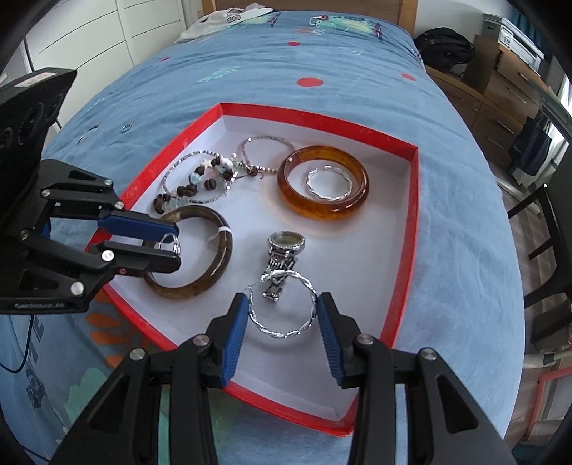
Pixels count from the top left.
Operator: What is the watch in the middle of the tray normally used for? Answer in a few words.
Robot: Telling the time
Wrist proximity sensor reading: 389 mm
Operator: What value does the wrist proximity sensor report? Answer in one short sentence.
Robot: The wrist proximity sensor reads 389 mm.
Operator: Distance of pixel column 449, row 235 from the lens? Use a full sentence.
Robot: The camera sees pixel column 449, row 235 at a depth of 5.6 inches.
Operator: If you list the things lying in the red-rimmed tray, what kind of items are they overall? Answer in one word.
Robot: Jewelry
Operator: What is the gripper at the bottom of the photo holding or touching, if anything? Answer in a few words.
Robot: A twisted silver bangle
